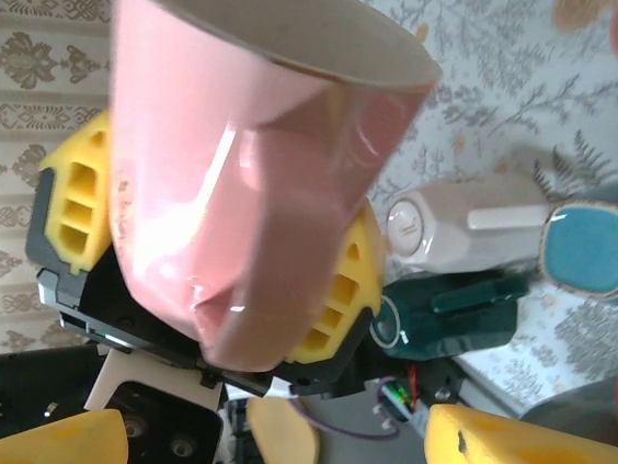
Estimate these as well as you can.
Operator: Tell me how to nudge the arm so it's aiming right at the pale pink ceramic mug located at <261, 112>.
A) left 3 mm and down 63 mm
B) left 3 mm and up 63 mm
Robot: B
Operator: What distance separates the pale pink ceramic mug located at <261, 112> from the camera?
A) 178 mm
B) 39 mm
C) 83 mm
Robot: C
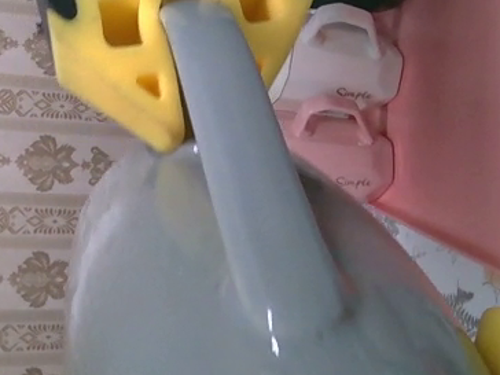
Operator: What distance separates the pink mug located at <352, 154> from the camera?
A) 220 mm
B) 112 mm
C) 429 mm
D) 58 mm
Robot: C
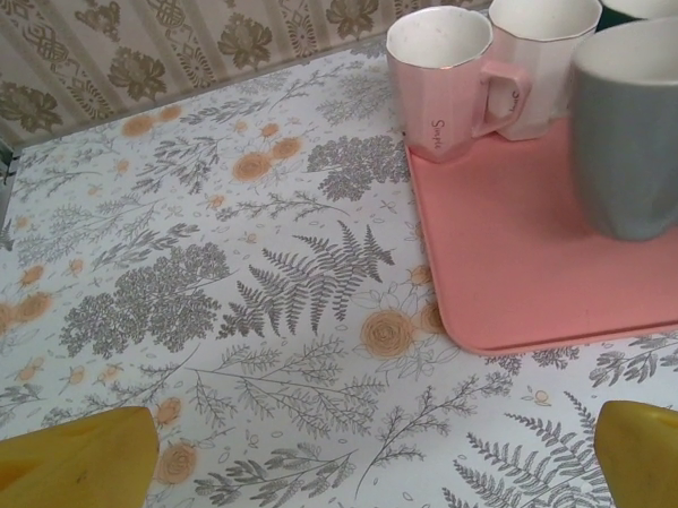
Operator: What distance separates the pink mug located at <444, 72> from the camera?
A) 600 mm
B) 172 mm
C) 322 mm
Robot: C
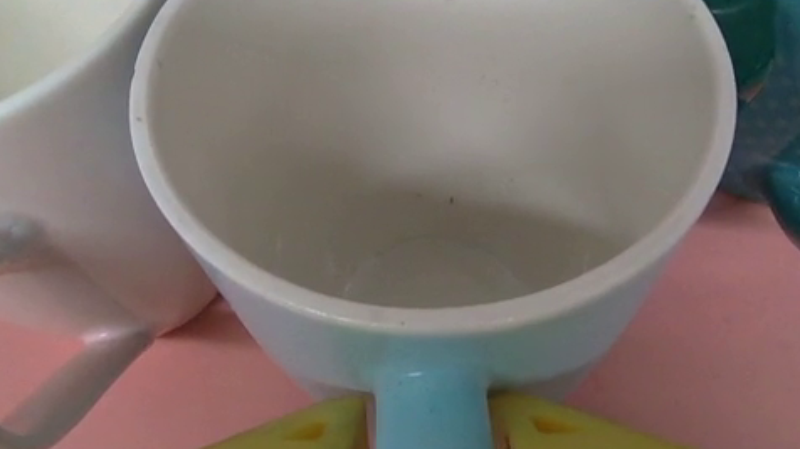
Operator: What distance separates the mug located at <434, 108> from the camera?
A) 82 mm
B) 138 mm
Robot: B
